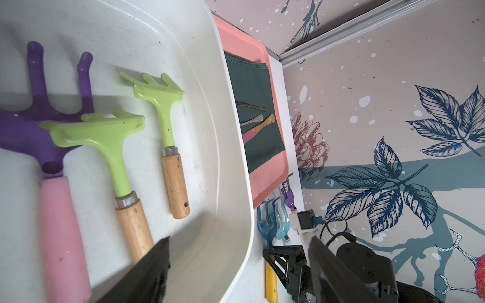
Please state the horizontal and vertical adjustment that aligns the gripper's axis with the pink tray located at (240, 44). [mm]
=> 2 right / 112 up
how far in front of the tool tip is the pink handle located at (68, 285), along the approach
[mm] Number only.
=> 11
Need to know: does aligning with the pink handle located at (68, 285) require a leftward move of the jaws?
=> yes
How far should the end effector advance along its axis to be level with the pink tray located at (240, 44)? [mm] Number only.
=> 422
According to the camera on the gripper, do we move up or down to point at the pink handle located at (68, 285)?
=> down
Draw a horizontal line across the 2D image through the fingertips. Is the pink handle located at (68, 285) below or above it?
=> below
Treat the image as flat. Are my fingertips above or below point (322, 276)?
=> above
